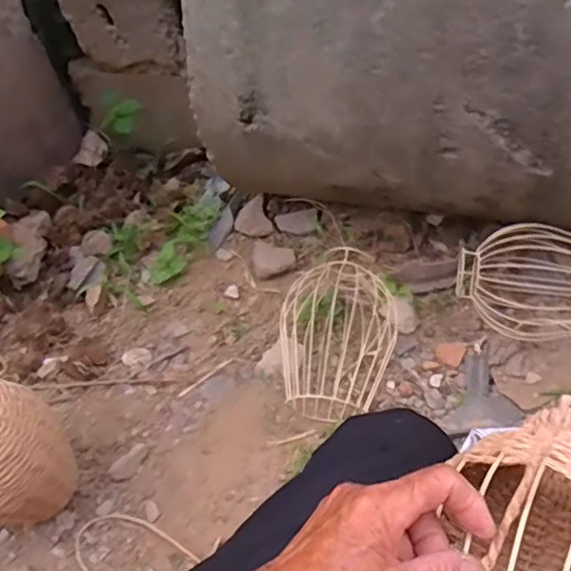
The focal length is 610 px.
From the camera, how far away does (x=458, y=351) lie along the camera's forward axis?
0.99m

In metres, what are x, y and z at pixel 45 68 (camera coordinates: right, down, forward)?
(-0.466, -0.418, 1.292)

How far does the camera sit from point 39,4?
4.142ft

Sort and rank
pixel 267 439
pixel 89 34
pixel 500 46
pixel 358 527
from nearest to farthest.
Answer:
1. pixel 358 527
2. pixel 500 46
3. pixel 267 439
4. pixel 89 34

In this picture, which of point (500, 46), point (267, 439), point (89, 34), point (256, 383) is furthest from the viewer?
point (89, 34)

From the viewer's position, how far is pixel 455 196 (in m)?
0.95

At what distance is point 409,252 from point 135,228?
0.55 meters

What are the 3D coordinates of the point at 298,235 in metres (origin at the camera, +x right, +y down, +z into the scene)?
(0.028, -0.091, 1.181)

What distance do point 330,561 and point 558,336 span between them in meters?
0.82

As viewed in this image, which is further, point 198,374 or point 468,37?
point 198,374

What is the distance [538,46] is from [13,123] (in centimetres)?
95.2

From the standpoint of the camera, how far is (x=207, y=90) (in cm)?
95.8

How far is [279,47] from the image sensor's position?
0.89 m

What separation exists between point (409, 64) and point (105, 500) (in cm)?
73.9

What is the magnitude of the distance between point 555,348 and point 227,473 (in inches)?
21.84

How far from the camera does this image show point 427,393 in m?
0.94

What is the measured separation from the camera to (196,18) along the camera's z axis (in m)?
0.90

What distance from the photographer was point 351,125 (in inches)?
35.13

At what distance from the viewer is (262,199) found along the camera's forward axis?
48.86 inches

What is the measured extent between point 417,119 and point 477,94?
0.09m

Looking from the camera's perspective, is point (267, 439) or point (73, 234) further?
point (73, 234)

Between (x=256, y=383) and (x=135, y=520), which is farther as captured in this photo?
(x=256, y=383)

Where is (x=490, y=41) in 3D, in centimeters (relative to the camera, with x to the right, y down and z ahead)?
(26.0, -30.5, 79.2)
